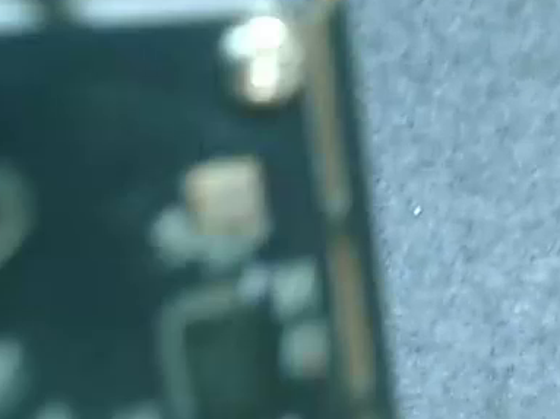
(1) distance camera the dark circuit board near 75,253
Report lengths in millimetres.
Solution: 155 millimeters
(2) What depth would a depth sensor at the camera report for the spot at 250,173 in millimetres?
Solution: 190 millimeters
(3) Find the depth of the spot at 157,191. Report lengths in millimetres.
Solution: 171 millimeters
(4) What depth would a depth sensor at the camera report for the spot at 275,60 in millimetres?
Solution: 187 millimeters
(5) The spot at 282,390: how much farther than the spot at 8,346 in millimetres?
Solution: 39 millimeters
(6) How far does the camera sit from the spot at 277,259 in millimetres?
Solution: 194 millimeters
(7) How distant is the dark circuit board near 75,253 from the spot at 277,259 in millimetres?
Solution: 60 millimeters
